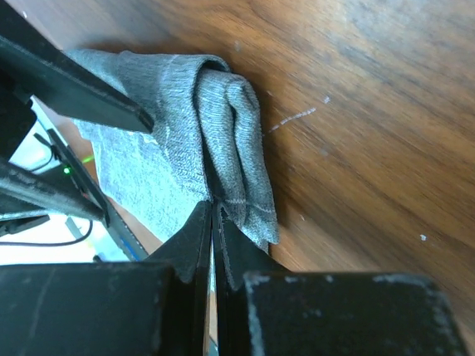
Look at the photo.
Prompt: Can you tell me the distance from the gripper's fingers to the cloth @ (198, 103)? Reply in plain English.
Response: Measured from the fingertips, the cloth is 0.048 m away.

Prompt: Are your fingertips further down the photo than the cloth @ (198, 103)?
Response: Yes.

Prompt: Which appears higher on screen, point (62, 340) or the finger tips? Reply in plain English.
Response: In the 2D image, the finger tips appear higher than point (62, 340).

